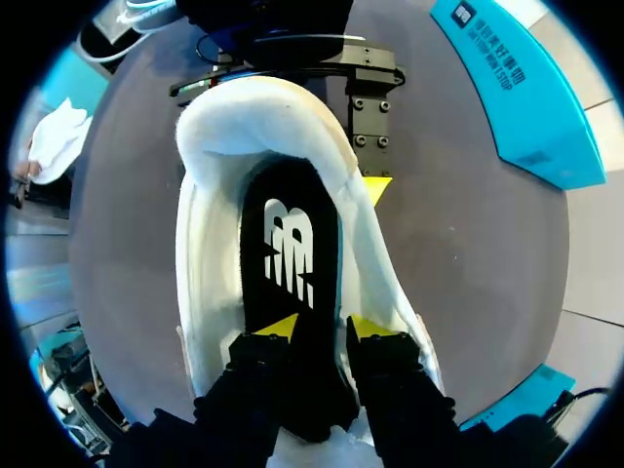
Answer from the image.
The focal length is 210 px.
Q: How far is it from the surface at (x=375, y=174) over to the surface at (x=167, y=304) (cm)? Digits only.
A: 20.3
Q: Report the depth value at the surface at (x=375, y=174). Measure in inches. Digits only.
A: 3.8
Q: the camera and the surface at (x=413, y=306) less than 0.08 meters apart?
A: No
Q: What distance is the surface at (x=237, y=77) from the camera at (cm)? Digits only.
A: 7.8
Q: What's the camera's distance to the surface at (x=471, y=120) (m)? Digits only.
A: 0.169
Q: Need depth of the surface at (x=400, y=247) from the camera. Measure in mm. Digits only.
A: 161
